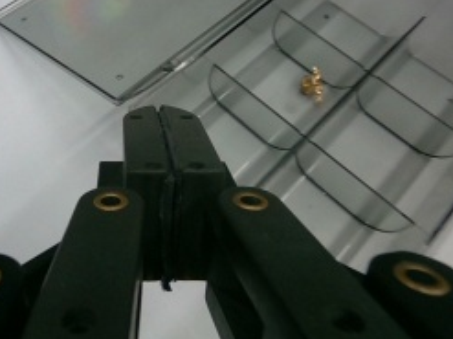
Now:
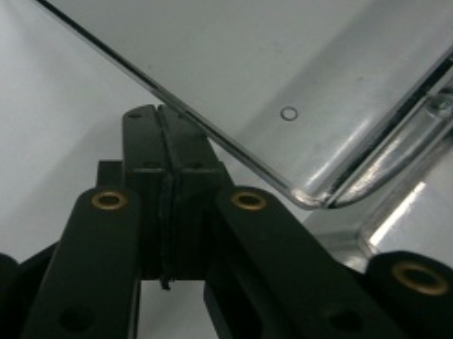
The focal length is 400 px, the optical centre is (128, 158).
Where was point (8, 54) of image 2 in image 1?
[6, 68]
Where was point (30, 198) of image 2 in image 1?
[12, 132]
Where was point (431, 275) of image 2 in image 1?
on the gripper
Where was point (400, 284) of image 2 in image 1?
on the gripper
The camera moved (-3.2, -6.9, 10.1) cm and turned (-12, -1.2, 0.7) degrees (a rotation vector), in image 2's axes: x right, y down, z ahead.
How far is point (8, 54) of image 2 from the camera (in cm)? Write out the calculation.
Same point in image 1: (6, 68)
Lens distortion: small
Without the rotation = (6, 68) rotated by (12, 1.2, -0.7) degrees = (5, -23)
Disparity in y = -23 - 54 = -77 px
Pixels from centre = -23 - 158 = -181 px
Depth = (focal length * move down - pixels from centre * move ahead) / disparity = (400 * (-6.9) - (-181) * 10.1) / (-77) = (-2760 - (-1828.1)) / (-77) = -931.9 / (-77) = 12.1 cm
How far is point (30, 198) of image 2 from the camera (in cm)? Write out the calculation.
Same point in image 1: (12, 132)
Lens distortion: small
Without the rotation = (12, 132) rotated by (12, 1.2, -0.7) degrees = (16, 47)
Disparity in y = 47 - 198 = -151 px
Pixels from centre = 47 - 158 = -111 px
Depth = (focal length * move down - pixels from centre * move ahead) / disparity = (400 * (-6.9) - (-111) * 10.1) / (-151) = (-2760 - (-1121.1)) / (-151) = -1638.9 / (-151) = 10.9 cm
